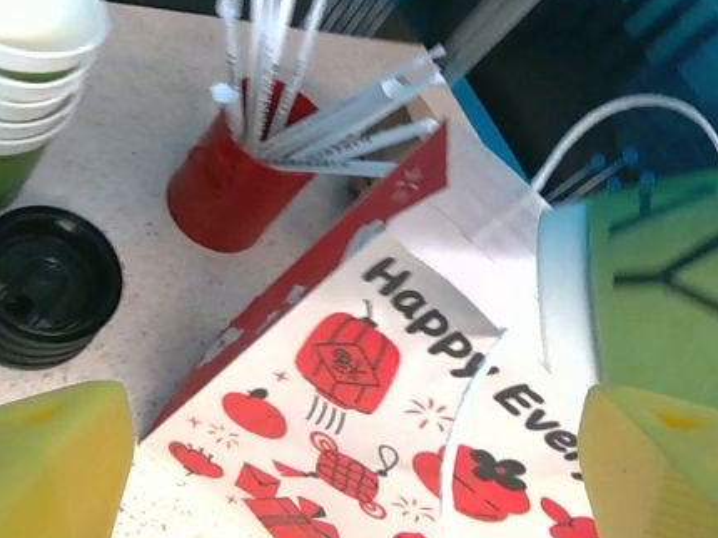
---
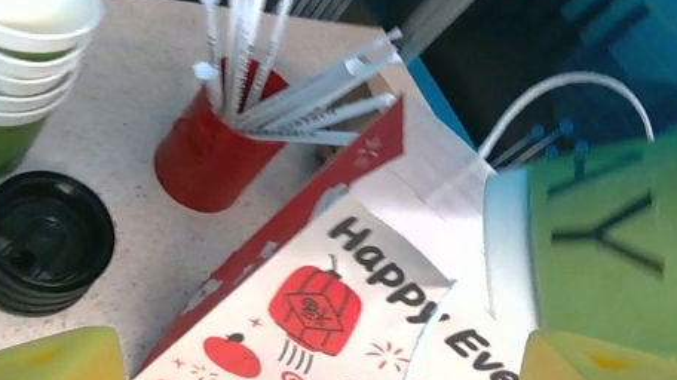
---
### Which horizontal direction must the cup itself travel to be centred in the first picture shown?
right

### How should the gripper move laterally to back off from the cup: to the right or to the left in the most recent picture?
right

